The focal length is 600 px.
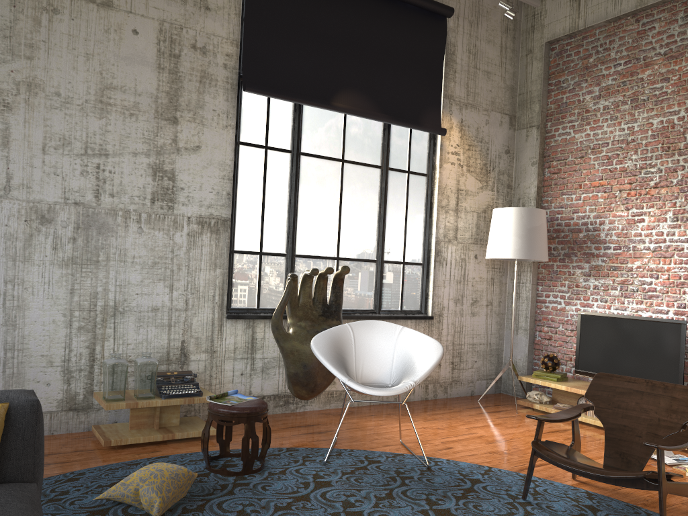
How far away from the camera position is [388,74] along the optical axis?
643 cm

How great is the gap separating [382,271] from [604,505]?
11.2 ft

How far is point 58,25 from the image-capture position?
4710 millimetres

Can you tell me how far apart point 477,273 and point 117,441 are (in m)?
4.54

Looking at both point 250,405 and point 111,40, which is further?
point 111,40

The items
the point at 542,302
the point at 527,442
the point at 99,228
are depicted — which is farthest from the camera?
the point at 542,302

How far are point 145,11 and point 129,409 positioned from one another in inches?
134

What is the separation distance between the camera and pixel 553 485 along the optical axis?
420 centimetres

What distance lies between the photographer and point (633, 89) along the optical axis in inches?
250

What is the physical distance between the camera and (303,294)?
5.52m

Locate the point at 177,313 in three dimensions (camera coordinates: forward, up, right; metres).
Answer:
(5.30, -0.32, -1.49)

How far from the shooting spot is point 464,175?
7110mm

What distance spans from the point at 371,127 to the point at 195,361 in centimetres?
310

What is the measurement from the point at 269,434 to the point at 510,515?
1.73 m

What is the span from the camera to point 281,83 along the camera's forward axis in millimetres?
5744

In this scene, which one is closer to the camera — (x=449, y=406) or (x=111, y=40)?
(x=111, y=40)

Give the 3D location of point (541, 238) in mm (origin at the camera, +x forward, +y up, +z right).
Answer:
(6534, 421, 2171)

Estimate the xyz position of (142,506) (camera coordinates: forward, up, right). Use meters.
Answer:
(3.39, -1.31, -1.15)

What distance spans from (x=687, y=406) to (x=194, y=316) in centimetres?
392

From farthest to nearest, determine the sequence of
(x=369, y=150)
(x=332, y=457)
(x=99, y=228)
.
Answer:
(x=369, y=150)
(x=99, y=228)
(x=332, y=457)

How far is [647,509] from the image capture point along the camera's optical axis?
151 inches

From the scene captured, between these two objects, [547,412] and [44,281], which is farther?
[547,412]

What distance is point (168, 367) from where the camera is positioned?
5.27 m
